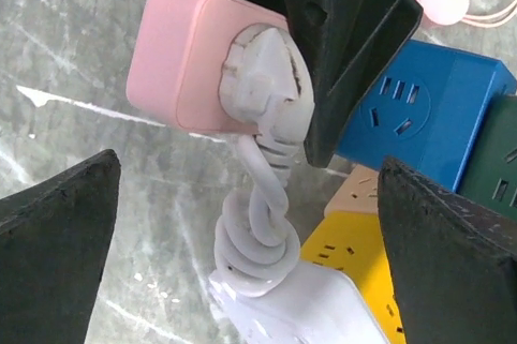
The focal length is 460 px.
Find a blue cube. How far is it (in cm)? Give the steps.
Location: (415, 121)
Endpoints: (376, 82), (473, 139)
Size in pixels = sqrt((473 - 376)^2 + (139 - 82)^2) = 113 px
True size: about 4.6 cm
Depth = focal length * true size / size in pixels = 460 * 4.6 / 113 = 18.7 cm
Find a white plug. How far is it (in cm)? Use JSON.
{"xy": [305, 325], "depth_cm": 17.2}
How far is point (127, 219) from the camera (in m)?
0.307
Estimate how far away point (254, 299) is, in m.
0.187
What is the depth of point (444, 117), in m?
0.184
